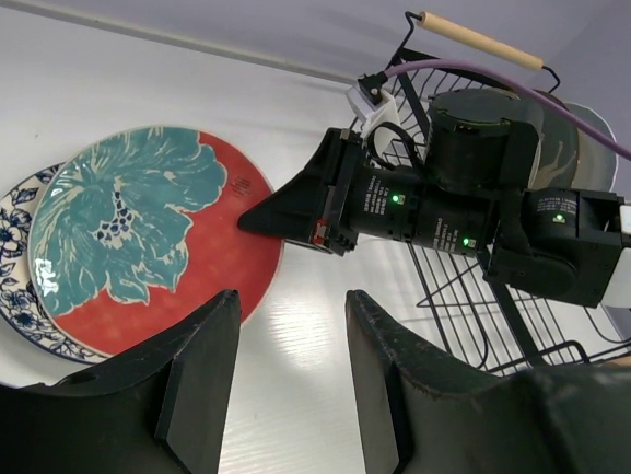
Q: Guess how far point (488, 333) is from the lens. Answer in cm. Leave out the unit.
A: 57.8
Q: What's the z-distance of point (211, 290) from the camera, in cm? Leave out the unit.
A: 38.8
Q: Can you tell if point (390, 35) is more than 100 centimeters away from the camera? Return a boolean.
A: False
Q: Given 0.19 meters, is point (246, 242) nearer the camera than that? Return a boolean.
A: False
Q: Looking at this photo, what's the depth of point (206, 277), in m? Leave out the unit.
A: 0.392
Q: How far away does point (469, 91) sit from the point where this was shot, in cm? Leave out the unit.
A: 29.1
